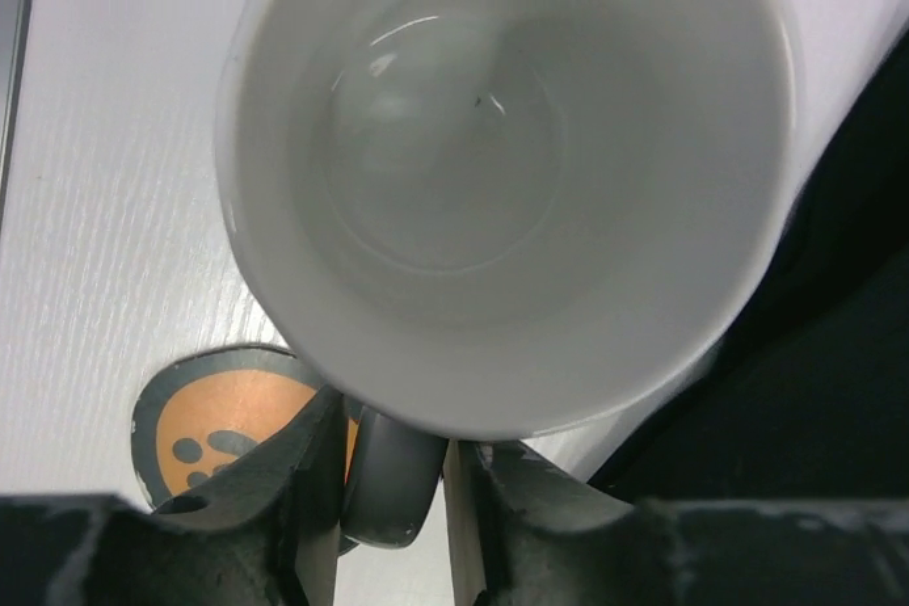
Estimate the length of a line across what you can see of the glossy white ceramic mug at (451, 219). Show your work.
Actual size ≈ 8.1 cm
Edge pixels: (226, 219), (782, 219)
Size in the image = 782 - 226 = 556 px
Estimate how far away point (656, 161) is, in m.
0.102
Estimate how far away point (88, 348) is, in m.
0.178
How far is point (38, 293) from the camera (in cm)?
17.2
